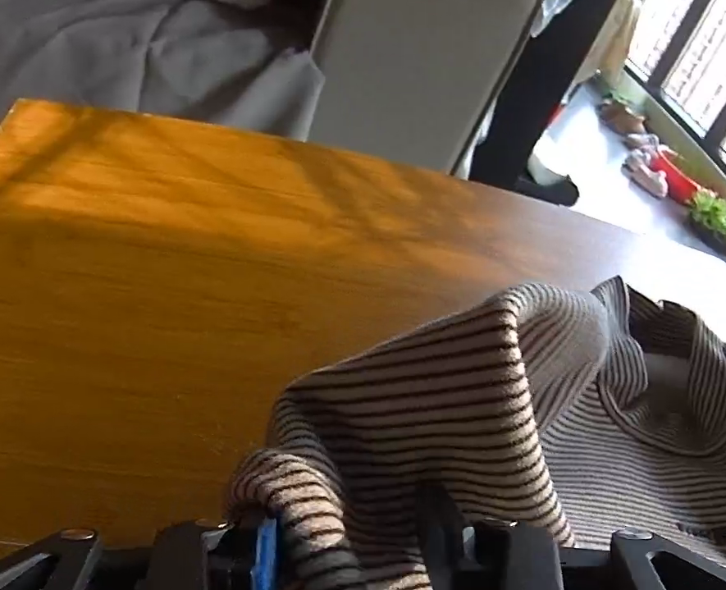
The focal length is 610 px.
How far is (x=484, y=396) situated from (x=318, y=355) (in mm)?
122

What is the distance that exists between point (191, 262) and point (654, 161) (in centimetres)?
258.4

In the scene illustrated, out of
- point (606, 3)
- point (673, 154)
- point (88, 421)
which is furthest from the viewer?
point (673, 154)

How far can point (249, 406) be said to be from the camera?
22.3cm

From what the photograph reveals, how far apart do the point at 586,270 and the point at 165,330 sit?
0.281 m

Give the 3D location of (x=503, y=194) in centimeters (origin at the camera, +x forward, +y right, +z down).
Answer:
(43.5, 10.1, -7.4)

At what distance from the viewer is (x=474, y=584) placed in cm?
9.8

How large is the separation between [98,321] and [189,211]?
9.0cm

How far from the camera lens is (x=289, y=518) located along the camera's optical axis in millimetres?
122

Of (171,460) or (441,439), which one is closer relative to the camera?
(441,439)

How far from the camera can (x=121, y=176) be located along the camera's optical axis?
0.302 m

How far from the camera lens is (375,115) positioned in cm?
74.3

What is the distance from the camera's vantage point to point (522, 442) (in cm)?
13.9

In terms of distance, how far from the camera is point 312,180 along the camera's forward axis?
35.7 centimetres

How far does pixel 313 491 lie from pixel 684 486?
0.664 feet

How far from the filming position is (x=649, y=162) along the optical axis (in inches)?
94.64

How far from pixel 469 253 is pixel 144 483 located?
0.773ft

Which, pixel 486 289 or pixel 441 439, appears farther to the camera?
pixel 486 289

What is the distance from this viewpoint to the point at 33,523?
159mm

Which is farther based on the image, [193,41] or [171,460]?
[193,41]

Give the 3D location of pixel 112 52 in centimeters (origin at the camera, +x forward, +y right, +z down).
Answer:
(64.6, -29.1, -29.1)

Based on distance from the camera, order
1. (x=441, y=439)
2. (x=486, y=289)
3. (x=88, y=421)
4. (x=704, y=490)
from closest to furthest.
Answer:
1. (x=441, y=439)
2. (x=88, y=421)
3. (x=704, y=490)
4. (x=486, y=289)

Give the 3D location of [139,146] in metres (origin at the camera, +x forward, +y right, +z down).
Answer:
(0.328, -0.126, -0.086)
